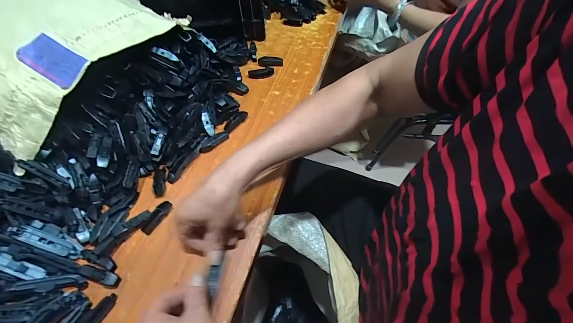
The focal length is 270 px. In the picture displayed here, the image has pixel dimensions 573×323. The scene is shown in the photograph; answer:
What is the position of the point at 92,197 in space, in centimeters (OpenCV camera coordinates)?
(-28.6, 5.4, 39.8)

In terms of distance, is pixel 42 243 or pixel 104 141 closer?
pixel 42 243

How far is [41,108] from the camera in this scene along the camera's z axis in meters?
0.372

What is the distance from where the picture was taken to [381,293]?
312 millimetres

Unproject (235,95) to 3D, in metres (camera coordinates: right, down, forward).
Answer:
(-0.099, -0.130, 0.528)

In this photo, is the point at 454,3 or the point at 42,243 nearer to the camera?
the point at 42,243

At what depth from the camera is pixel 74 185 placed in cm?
39.4

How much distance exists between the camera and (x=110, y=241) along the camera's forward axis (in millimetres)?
370

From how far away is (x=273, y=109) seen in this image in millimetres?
513

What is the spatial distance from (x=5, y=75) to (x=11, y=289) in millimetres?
279

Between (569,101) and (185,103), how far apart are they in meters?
0.465

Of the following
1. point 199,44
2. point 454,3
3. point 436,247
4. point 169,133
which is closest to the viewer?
point 436,247

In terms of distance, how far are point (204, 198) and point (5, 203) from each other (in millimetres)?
253

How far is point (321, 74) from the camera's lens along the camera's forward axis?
21.91 inches

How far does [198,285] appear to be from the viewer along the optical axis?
0.315m

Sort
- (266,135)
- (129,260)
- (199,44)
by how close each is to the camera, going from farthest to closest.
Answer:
1. (199,44)
2. (129,260)
3. (266,135)

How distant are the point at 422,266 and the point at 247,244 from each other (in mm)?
228

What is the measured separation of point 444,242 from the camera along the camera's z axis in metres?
0.237

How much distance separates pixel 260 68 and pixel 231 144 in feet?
0.644

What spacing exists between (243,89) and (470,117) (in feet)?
1.292

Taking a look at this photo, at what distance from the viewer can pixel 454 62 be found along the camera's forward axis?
0.768ft

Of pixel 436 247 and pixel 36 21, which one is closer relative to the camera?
pixel 436 247

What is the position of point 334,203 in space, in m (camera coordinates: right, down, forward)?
(0.094, 0.083, 0.535)
